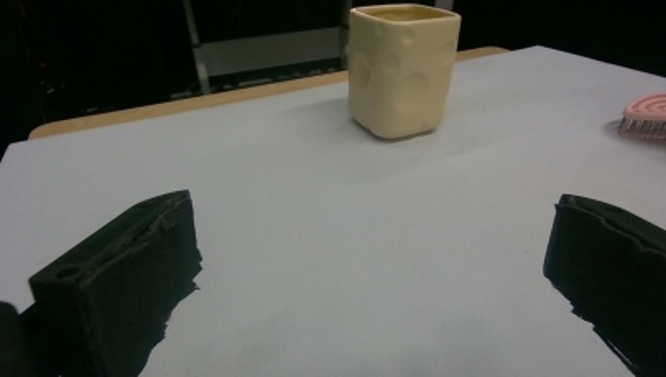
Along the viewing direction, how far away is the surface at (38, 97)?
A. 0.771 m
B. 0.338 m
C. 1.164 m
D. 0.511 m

C.

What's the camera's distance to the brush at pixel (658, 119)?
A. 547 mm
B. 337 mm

B.

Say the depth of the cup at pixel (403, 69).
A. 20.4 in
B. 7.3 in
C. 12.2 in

C.

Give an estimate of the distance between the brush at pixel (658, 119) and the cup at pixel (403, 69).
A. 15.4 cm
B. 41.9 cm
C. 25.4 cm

C.

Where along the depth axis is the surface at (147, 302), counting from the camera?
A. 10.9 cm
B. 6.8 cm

B.

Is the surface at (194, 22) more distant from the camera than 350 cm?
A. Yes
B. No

B.

